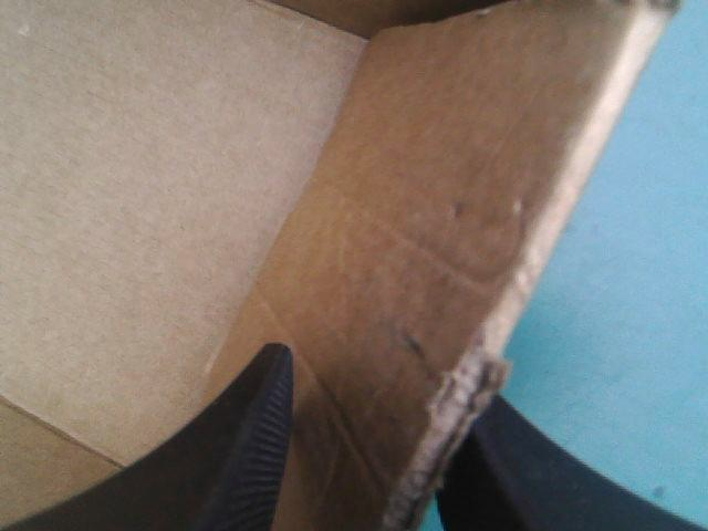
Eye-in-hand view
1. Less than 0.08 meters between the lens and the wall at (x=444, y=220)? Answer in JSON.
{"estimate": false}
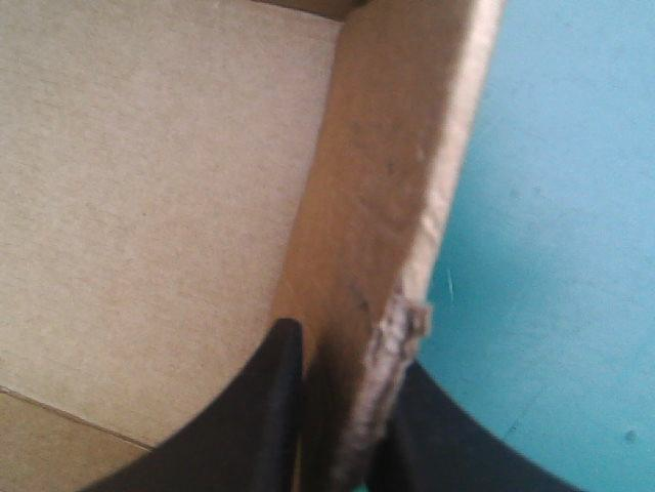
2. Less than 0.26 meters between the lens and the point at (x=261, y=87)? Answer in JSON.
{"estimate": true}
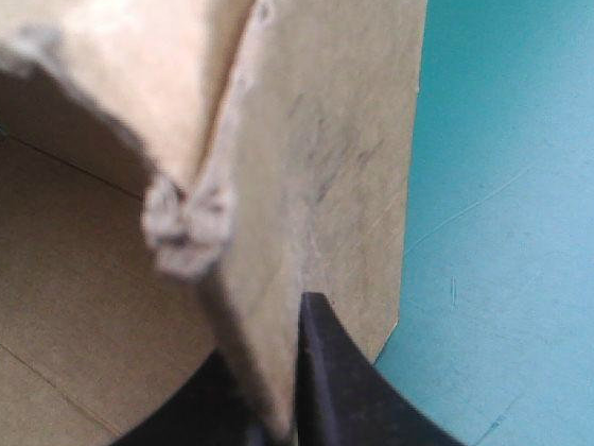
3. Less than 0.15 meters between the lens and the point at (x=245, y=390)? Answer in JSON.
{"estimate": true}
